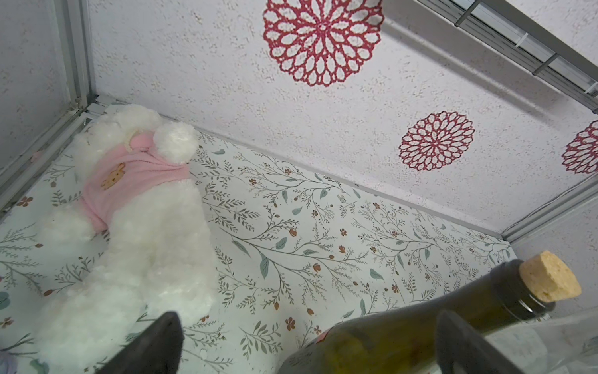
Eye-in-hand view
### Need depth of point [140, 69] from the camera. Answer in cm.
50.2 cm

### Between point [341, 10] and point [140, 69], what's the distance (cm)?
37.6 cm

### need distance point [450, 215] to point [573, 170]
Answer in cm.
31.6 cm

### Tell me how far into the scene point [450, 215] sits, measured from the camera. Answer in cm.
78.3 cm

### depth from camera for point [40, 39]
Answer in cm.
41.0 cm

### Which one is farther, camera-wise: point [171, 220] or point [264, 254]?
point [264, 254]

### Is point [341, 10] at less than 20 cm from the camera?
no

### I want to know how far point [40, 39] is from point [264, 254]. Answer in cm.
45.6 cm

